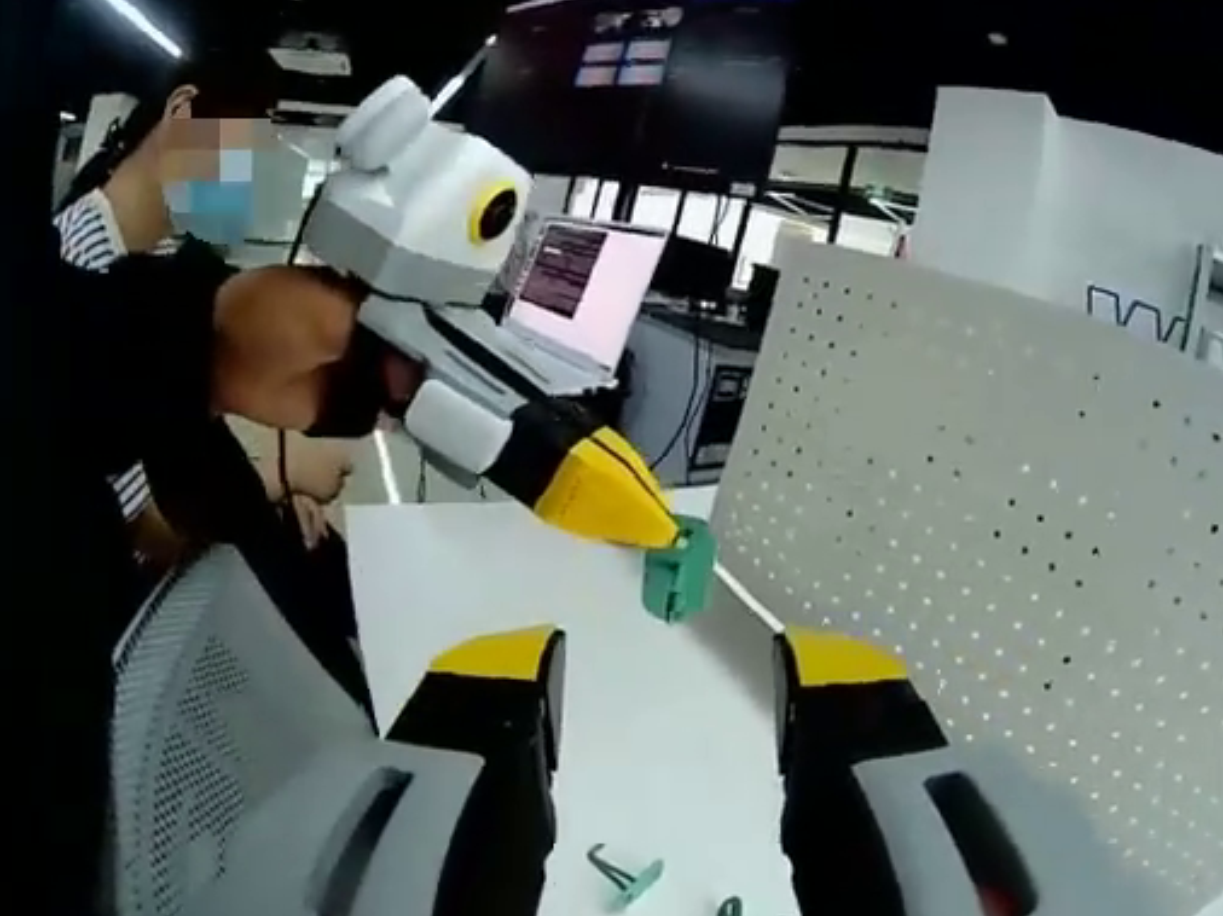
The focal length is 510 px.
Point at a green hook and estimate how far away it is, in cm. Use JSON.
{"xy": [677, 569], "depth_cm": 17.3}
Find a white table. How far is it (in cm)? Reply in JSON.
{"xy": [583, 755], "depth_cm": 28.7}
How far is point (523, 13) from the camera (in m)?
0.742
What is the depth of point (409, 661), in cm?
32.2
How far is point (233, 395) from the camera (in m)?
0.152
